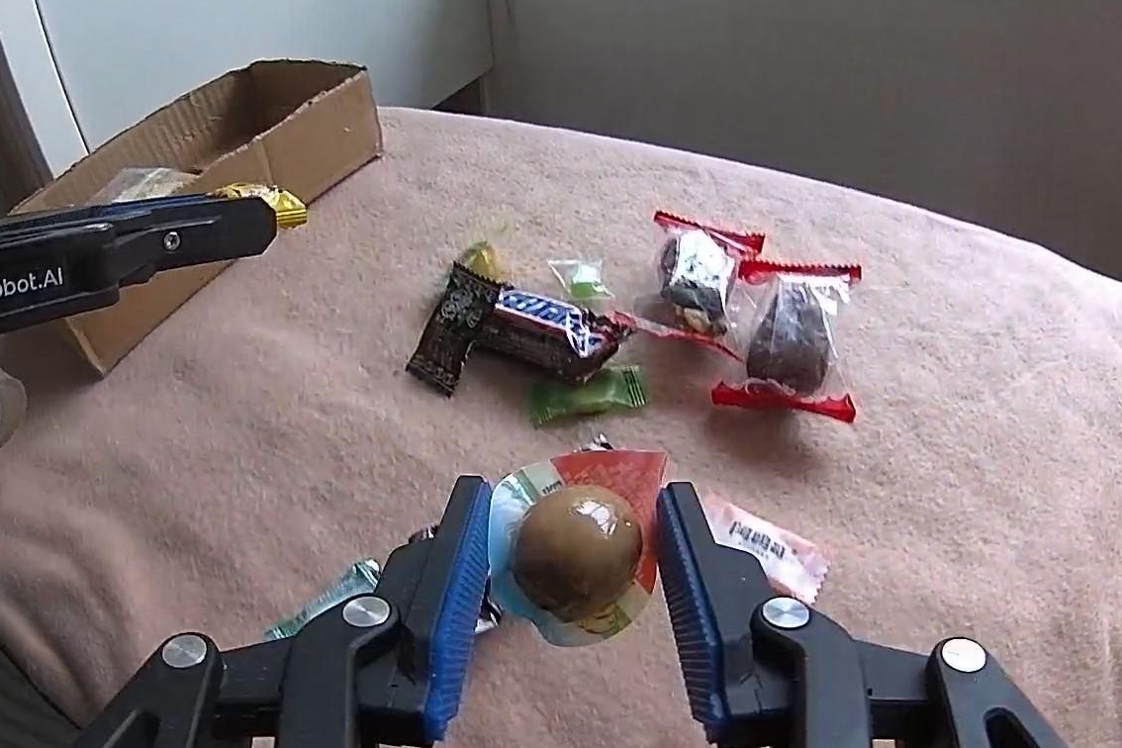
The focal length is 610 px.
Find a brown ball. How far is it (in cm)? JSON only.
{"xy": [576, 554], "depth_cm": 10.8}
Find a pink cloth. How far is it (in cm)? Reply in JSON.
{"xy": [1044, 483], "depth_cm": 19.2}
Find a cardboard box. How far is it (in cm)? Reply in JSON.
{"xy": [296, 126], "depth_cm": 32.3}
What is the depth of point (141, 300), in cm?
26.9
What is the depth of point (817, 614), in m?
0.077
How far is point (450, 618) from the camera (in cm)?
8.0
